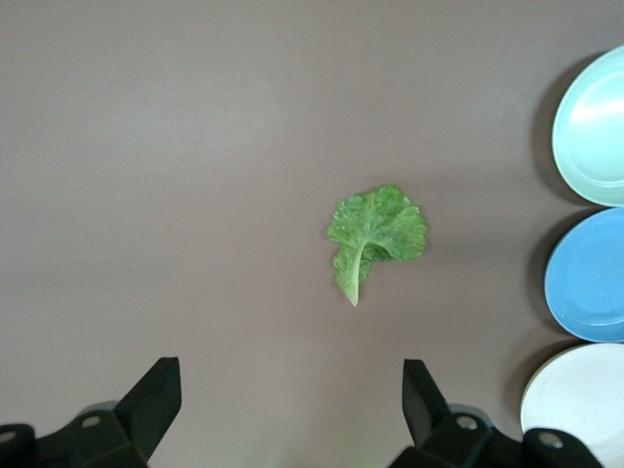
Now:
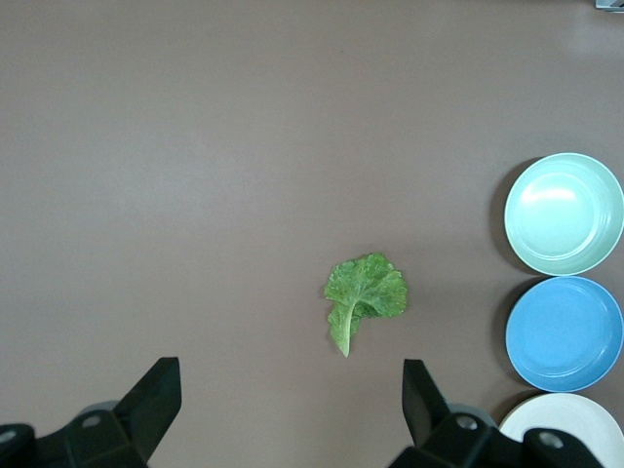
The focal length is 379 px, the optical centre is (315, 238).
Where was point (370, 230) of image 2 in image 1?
[381, 157]
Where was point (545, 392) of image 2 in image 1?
[587, 342]
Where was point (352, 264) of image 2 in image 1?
[360, 199]
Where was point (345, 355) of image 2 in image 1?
[354, 304]
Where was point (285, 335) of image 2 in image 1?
[285, 283]
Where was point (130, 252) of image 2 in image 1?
[102, 193]
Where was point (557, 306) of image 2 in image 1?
[611, 243]
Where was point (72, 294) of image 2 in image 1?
[46, 243]
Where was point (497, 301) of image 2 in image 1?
[536, 239]
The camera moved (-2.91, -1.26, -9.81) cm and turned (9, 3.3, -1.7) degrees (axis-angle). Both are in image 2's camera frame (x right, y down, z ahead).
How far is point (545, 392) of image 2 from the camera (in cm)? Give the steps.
Match in image 1: (587, 342)
Lens distortion: small
With the camera's turn undone = (587, 342) rotated by (-9, -3.3, 1.7) degrees = (566, 412)
Parallax in x = 566 - 545 = 21 px
Pixels from centre = 566 - 315 = 251 px
Depth = (focal length · move right - pixels from centre · move ahead) / parallax = (379 · (-2.91) - 251 · (-9.81)) / 21 = (-1102.89 - (-2462.31)) / 21 = 1359.42 / 21 = 64.7 cm
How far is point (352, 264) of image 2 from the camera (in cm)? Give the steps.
Match in image 1: (360, 199)
Lens distortion: small
With the camera's turn undone = (360, 199) rotated by (-9, -3.3, 1.7) degrees = (338, 260)
Parallax in x = 338 - 352 = -14 px
Pixels from centre = 338 - 315 = 23 px
Depth = (focal length · move right - pixels from centre · move ahead) / parallax = (379 · (-2.91) - 23 · (-9.81)) / (-14) = (-1102.89 - (-225.63)) / (-14) = -877.26 / (-14) = 62.7 cm
